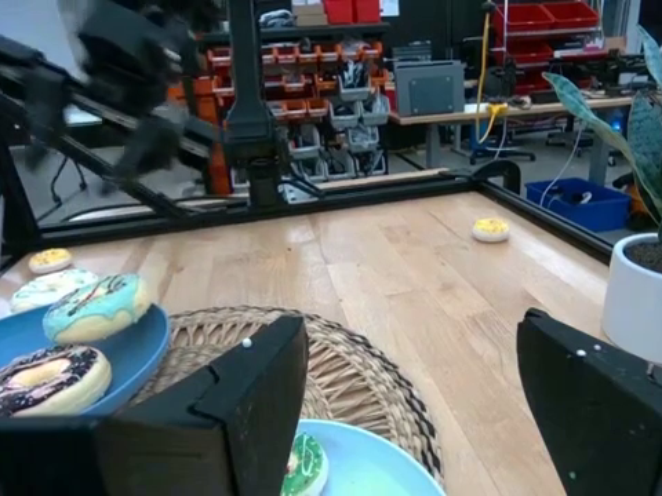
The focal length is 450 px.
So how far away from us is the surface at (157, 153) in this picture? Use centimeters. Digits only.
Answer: 39.6
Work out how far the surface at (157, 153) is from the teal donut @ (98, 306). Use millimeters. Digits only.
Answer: 135
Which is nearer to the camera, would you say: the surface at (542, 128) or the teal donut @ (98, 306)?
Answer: teal donut @ (98, 306)
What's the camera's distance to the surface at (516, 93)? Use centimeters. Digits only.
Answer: 286.8
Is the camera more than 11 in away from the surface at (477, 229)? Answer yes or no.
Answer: yes
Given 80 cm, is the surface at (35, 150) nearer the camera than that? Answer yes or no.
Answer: yes
